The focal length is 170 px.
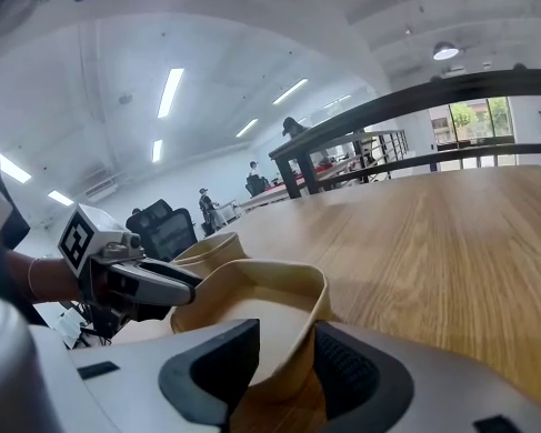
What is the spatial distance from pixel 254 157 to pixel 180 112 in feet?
11.237

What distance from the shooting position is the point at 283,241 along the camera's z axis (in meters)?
0.350

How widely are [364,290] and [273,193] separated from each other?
139.8cm

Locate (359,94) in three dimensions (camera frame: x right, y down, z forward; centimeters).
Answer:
(235.4, -348.0, 386.4)

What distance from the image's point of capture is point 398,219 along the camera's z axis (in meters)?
0.228

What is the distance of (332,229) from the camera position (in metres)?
0.303

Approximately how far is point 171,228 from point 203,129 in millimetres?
5266

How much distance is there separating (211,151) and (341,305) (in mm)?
6882

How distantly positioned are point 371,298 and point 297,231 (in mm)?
249

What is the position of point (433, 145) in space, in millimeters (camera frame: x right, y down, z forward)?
(5668, -2754, 4278)

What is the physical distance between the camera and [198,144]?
5.881m

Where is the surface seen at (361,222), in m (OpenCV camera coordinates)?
(0.163, 0.008, 0.276)

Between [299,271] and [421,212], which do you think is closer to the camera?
[299,271]

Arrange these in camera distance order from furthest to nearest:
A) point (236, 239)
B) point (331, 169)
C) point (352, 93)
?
point (352, 93)
point (331, 169)
point (236, 239)

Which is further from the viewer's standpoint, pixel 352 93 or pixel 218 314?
pixel 352 93

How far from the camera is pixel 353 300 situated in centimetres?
13.5

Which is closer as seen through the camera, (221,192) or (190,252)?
(190,252)

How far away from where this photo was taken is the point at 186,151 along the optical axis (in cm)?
564.6

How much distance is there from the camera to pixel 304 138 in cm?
71.8

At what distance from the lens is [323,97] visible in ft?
14.601

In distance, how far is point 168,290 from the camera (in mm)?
156

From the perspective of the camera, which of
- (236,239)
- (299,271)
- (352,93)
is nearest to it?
(299,271)

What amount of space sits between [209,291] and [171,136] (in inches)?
231.45
